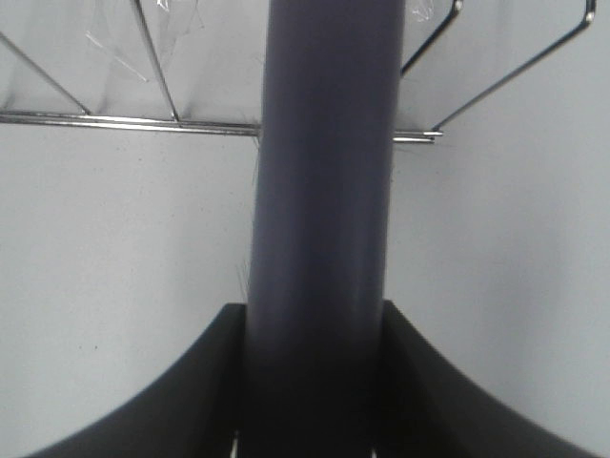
The surface at x=13, y=369 appears at a camera distance of 207 mm.
The z-distance from the camera to the surface at x=592, y=180 is 240 mm.
The distance between the lens and the surface at x=497, y=116 is 235 mm.
The camera depth at the surface at x=286, y=329 is 95 mm.
By my estimate, the surface at x=47, y=87 is 212 mm from the camera.
The real-world distance between the surface at x=13, y=369 and the surface at x=587, y=203 is approximately 277 mm.
Taking depth into account, the surface at x=592, y=180 and the surface at x=476, y=146 are 62 mm apart.
